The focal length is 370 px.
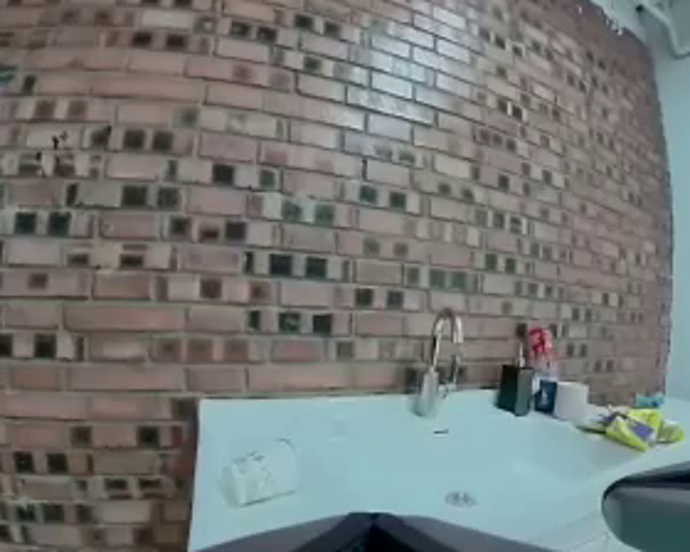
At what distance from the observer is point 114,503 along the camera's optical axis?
633 mm

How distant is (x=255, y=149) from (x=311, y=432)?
0.611 metres

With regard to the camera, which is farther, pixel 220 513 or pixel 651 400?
pixel 651 400

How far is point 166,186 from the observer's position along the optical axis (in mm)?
733

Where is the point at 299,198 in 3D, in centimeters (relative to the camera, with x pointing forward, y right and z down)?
(82.5, -10.1, -17.3)

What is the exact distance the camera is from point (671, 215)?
1.414 metres

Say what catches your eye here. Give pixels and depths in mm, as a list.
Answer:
- cup (255, 474): 408 mm

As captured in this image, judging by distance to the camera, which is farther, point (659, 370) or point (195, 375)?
point (659, 370)

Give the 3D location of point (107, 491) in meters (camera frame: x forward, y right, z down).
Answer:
(0.633, -0.512, 0.436)

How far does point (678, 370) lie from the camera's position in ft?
4.231

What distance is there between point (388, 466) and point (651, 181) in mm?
1701

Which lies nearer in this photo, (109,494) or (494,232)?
(109,494)

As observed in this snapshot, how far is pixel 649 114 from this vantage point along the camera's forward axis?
142.2 cm

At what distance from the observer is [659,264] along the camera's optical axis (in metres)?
1.335

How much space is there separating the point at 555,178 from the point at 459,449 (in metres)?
0.932

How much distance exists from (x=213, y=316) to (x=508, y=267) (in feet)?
2.612

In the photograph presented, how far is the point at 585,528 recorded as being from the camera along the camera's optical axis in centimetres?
42.3

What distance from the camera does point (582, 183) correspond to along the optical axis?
116.7 centimetres
